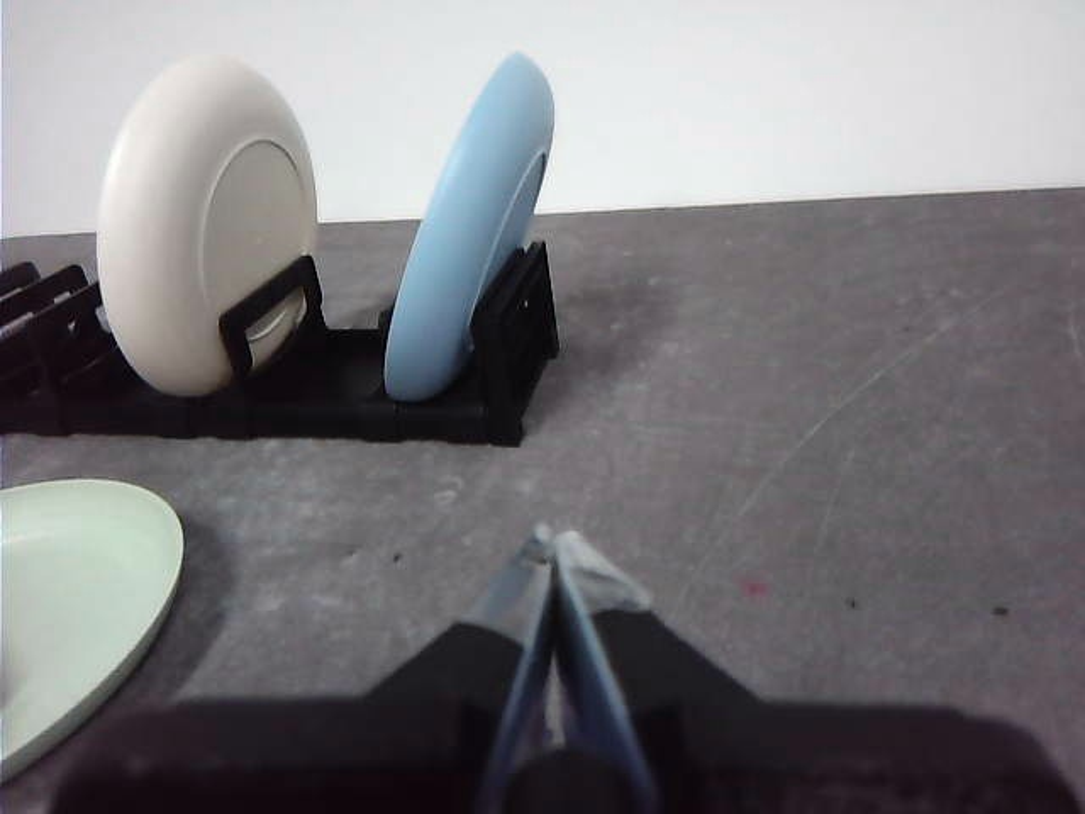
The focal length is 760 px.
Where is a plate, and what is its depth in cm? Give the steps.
Pixel: (209, 194)
Opposite edges: (117, 343), (277, 93)
Apparent size = sqrt((277 - 117)^2 + (343 - 93)^2) = 297 px
Physical size ≈ 16.7 cm
Distance = focal length * physical size / apparent size = 760 * 16.7 / 297 = 42.7 cm
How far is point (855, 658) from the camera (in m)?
0.277
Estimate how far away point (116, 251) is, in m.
0.362
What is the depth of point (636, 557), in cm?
33.6
